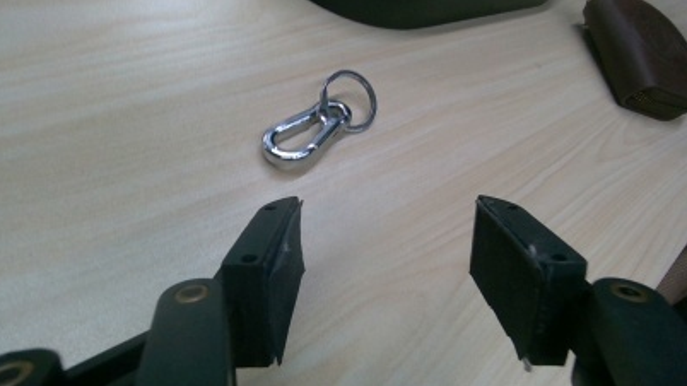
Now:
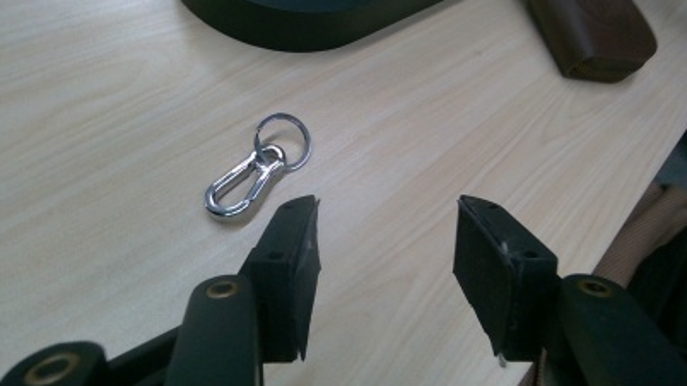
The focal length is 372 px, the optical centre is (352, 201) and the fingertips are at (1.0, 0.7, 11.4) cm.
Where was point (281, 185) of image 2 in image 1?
[341, 144]
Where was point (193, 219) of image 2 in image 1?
[246, 158]
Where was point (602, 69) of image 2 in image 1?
[659, 101]
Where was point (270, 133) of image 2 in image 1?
[336, 92]
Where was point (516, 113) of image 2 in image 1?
[574, 128]
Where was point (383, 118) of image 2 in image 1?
[447, 104]
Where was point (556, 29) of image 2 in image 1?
[615, 57]
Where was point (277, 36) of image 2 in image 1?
[348, 4]
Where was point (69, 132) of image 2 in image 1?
[126, 46]
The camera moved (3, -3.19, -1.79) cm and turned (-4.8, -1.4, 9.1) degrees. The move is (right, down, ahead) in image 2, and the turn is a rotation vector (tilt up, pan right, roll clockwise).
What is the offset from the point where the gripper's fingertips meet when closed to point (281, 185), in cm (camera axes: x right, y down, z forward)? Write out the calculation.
Match in image 1: (341, 144)
Lens distortion: small
With the camera's turn undone = (341, 144) rotated by (4.8, 1.4, -9.1) degrees = (338, 114)
Parallax in y = 114 - 185 = -71 px
Pixels from centre = 114 - 201 = -87 px
Depth = (focal length × move down - pixels from centre × move ahead) / parallax = (372 × (-3.19) - (-87) × (-1.79)) / (-71) = (-1186.68 - 155.73) / (-71) = -1342.41 / (-71) = 18.9 cm
Right of the camera = (x - centre x) × depth / focal length = (281 - 352) × 18.9 / 372 = -3.6 cm
Down from the camera = (y - centre y) × depth / focal length = (185 - 201) × 18.9 / 372 = -0.8 cm
From the fingertips = (right, down, depth) - fingertips = (-3.6, -0.8, 18.9) - (1.0, 0.7, 11.4) = (-4.6, -1.5, 7.5) cm
Between the fingers? no
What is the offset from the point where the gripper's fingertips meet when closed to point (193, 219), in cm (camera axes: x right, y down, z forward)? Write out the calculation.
Match in image 1: (246, 158)
Lens distortion: small
With the camera's turn undone = (246, 158) rotated by (4.8, 1.4, -9.1) degrees = (247, 143)
Parallax in y = 143 - 219 = -76 px
Pixels from centre = 143 - 201 = -58 px
Depth = (focal length × move down - pixels from centre × move ahead) / parallax = (372 × (-3.19) - (-58) × (-1.79)) / (-76) = (-1186.68 - 103.82) / (-76) = -1290.5 / (-76) = 17.0 cm
Right of the camera = (x - centre x) × depth / focal length = (193 - 352) × 17.0 / 372 = -7.3 cm
Down from the camera = (y - centre y) × depth / focal length = (219 - 201) × 17.0 / 372 = 0.8 cm
From the fingertips = (right, down, depth) - fingertips = (-7.3, 0.8, 17.0) - (1.0, 0.7, 11.4) = (-8.3, 0.1, 5.6) cm
Between the fingers? no
